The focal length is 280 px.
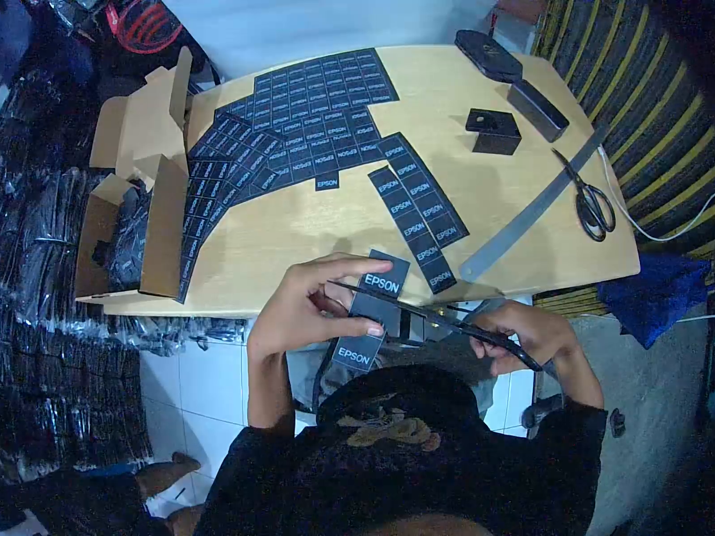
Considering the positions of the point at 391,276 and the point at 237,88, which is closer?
the point at 391,276

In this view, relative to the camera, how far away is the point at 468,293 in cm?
36.0

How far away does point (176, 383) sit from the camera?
1.107 m

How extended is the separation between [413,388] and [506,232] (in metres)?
0.321

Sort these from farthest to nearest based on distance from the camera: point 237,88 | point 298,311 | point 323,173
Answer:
point 237,88
point 323,173
point 298,311

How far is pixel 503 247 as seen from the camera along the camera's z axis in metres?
0.368

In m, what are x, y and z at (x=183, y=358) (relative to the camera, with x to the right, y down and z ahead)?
(-0.862, 0.465, 1.124)

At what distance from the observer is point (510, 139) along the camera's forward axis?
35.7cm

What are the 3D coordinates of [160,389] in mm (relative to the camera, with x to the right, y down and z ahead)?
(-1062, 684, 1112)

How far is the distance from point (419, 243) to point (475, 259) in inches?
3.40

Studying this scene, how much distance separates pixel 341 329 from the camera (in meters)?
0.245

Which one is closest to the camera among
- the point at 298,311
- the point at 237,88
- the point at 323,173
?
the point at 298,311

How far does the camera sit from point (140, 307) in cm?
42.3

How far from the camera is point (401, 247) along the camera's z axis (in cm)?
39.0

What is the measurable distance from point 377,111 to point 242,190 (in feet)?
0.940

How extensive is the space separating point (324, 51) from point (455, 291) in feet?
1.950

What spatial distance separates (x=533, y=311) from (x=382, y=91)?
1.508 ft

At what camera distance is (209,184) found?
455mm

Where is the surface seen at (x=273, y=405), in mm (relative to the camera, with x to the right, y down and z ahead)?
(-97, 167, 290)

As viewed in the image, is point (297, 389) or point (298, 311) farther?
point (297, 389)

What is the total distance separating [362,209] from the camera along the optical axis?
40.8cm

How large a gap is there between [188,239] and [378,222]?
1.121 ft
